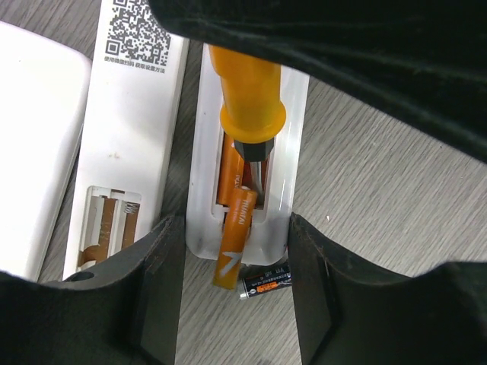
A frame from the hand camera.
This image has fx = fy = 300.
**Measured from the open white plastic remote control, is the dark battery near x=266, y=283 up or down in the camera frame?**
down

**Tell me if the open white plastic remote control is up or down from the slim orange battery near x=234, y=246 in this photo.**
up

